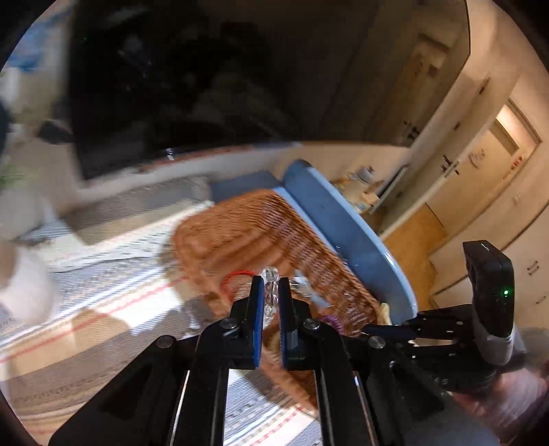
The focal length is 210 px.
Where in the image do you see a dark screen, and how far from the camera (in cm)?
[189,75], 11.3 cm

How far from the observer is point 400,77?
25.2cm

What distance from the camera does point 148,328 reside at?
21.4 cm

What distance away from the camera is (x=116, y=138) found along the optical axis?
11.4cm

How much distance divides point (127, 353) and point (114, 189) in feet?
0.759

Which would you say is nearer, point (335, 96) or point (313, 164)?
point (335, 96)

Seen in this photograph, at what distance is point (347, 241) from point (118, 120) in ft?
1.275

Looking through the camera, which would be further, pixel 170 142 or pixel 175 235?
pixel 175 235

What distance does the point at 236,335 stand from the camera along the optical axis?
0.073 m

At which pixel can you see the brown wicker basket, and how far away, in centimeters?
(240,226), 33.4 centimeters

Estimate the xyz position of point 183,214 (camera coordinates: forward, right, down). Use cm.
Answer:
(30.7, -13.8, -2.1)

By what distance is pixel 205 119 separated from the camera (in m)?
0.154

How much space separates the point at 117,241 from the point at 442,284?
227.6 cm

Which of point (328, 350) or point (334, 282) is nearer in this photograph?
point (328, 350)

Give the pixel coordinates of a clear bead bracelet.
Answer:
(269, 295)

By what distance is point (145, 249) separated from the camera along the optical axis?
0.265 metres

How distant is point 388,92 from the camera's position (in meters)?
0.275

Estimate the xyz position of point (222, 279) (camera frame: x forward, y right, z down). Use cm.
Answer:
(27.7, -6.8, 7.0)

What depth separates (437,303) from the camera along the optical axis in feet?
4.709

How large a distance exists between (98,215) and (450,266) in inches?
100.98
